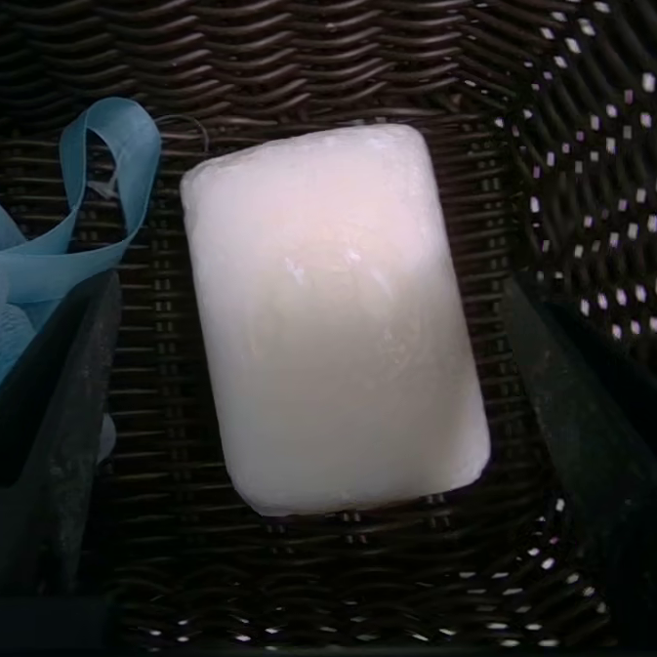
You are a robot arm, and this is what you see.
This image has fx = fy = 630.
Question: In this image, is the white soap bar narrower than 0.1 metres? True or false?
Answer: True.

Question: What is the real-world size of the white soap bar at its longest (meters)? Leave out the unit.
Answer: 0.086

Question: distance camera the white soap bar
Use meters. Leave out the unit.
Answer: 0.141

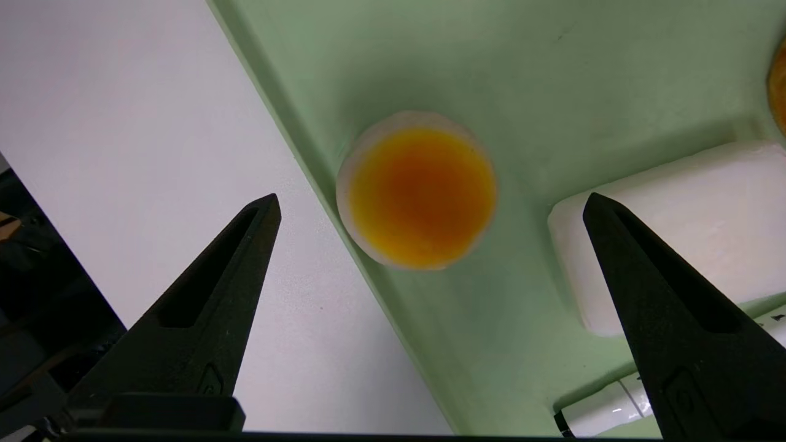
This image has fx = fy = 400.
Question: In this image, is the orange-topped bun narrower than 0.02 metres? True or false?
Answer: False.

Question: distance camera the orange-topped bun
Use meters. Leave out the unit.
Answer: 0.149

